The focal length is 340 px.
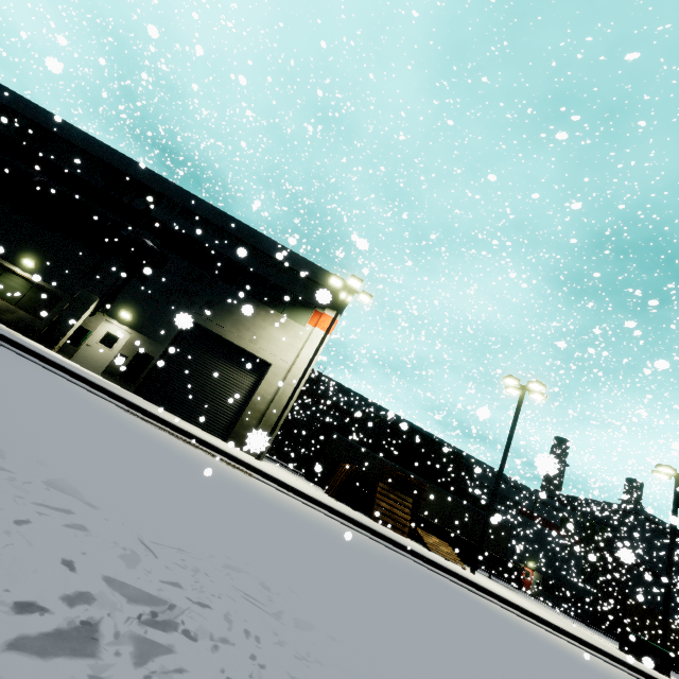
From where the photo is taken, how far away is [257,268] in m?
19.5

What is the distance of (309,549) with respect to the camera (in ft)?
16.0

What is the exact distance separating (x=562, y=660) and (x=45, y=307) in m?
22.8

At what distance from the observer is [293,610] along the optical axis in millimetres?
2584

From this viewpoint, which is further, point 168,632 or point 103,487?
point 103,487

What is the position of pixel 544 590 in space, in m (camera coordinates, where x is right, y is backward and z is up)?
(24.15, -39.94, -29.52)

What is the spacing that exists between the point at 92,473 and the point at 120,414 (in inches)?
249

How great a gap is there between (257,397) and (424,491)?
9.89 metres

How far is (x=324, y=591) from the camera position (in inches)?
133

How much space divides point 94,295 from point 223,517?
56.8ft

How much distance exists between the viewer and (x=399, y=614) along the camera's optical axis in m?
3.97

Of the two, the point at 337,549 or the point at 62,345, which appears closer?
the point at 337,549

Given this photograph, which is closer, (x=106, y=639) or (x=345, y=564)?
(x=106, y=639)

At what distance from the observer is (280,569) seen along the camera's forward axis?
3.36 meters

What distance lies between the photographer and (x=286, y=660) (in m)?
1.90

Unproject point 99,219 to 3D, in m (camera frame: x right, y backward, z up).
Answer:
(-12.03, -17.00, 6.03)

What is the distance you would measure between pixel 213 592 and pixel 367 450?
2340cm

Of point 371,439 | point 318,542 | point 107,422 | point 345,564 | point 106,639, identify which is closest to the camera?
point 106,639

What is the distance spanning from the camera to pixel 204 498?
4.56 metres

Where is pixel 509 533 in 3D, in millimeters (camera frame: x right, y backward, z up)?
(12617, -25156, -14347)

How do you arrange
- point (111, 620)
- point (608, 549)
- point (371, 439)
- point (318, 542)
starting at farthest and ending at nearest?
point (608, 549)
point (371, 439)
point (318, 542)
point (111, 620)

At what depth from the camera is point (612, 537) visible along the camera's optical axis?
47.1m

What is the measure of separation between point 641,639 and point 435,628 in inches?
822
